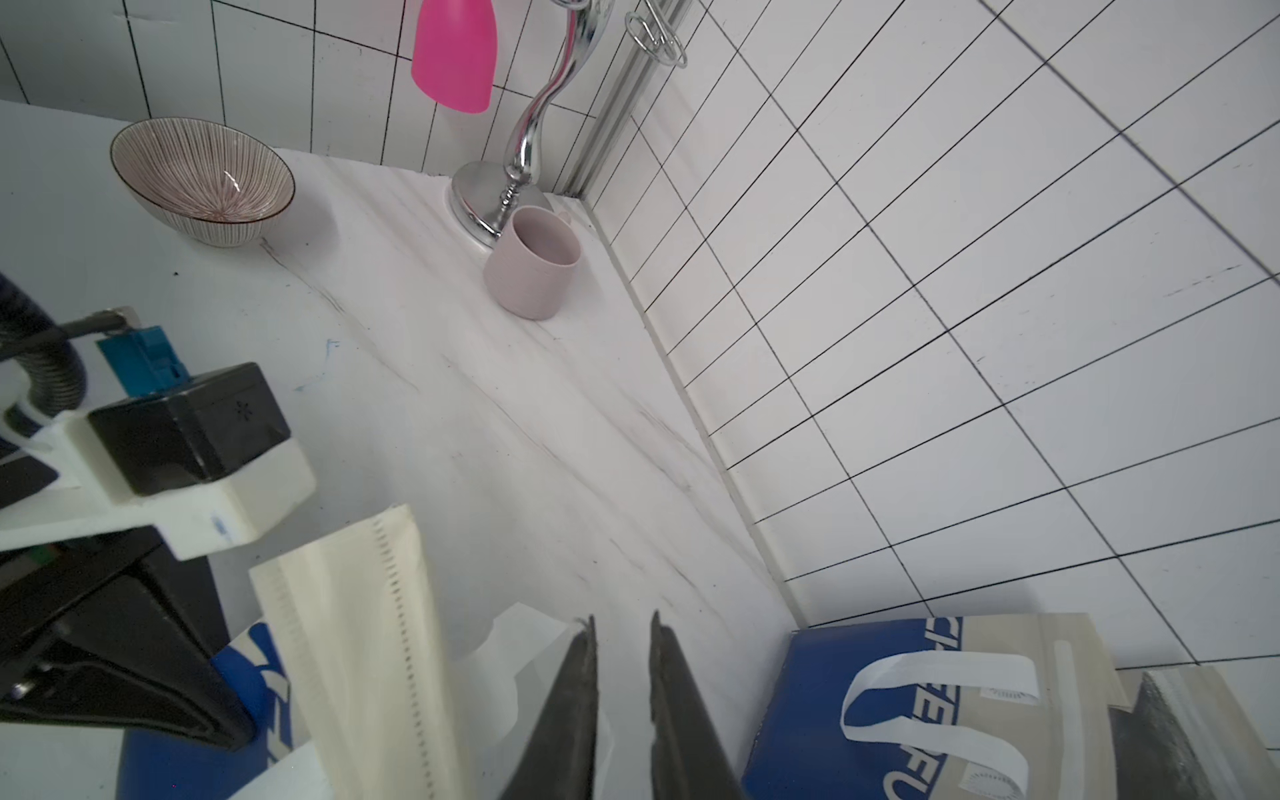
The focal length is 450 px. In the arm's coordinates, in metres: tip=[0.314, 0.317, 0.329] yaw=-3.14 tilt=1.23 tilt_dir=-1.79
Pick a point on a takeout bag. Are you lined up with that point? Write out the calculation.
Takeout bag: at (944, 707)
Spot straight below the gripper: (376, 754)
Offset right in the picture ≈ 0.357 m
Offset up in the picture ≈ 0.032 m
Picture right, in the arm's axes = (cos(yaw), sin(yaw)) = (cos(-3.14), sin(-3.14)) = (-1.000, -0.002)
Picture up, in the arm's axes = (-sin(yaw), cos(yaw)) = (0.002, -1.000)
Move = offset right × picture right + offset up × picture up = 0.357 × (-1.000, -0.002) + 0.032 × (0.002, -1.000) = (-0.357, -0.033) m
New position = tip + move = (0.314, 0.317) + (-0.357, -0.033) = (-0.043, 0.284) m
Length of the move = √((-0.357)² + (-0.033)²) = 0.359 m
Lined up (within 0.02 m)? 0.359 ≥ 0.02, so no
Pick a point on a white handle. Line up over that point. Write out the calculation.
White handle: at (944, 668)
Spot straight below the gripper: (376, 754)
Offset right in the picture ≈ 0.370 m
Offset up in the picture ≈ 0.057 m
Picture right, in the arm's axes = (cos(yaw), sin(yaw)) = (cos(-3.14), sin(-3.14)) = (-1.000, -0.002)
Picture up, in the arm's axes = (-sin(yaw), cos(yaw)) = (0.002, -1.000)
Move = offset right × picture right + offset up × picture up = 0.370 × (-1.000, -0.002) + 0.057 × (0.002, -1.000) = (-0.370, -0.058) m
New position = tip + move = (0.314, 0.317) + (-0.370, -0.058) = (-0.056, 0.259) m
Length of the move = √((-0.370)² + (-0.058)²) = 0.375 m
Lined up before moving (within 0.02 m)? 0.375 ≥ 0.02, so no
